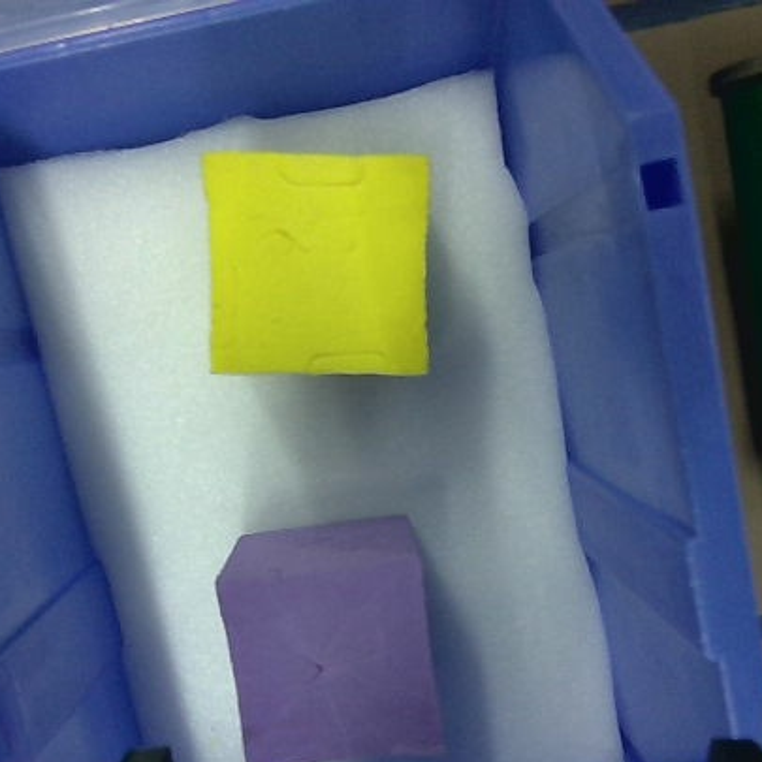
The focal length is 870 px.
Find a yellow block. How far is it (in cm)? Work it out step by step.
Pixel: (315, 262)
Edge pixels: (314, 373), (317, 154)
Apparent size = sqrt((317 - 314)^2 + (373 - 154)^2) = 219 px
Actual size ≈ 5.9 cm
Depth = focal length * actual size / apparent size = 870 * 5.9 / 219 = 23.4 cm
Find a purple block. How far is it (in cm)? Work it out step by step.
Pixel: (330, 644)
Edge pixels: (232, 657), (430, 633)
Apparent size = sqrt((430 - 232)^2 + (657 - 633)^2) = 199 px
Actual size ≈ 5.8 cm
Depth = focal length * actual size / apparent size = 870 * 5.8 / 199 = 25.4 cm
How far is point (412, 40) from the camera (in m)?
0.270
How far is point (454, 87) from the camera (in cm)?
29.2
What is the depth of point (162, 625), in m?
0.315
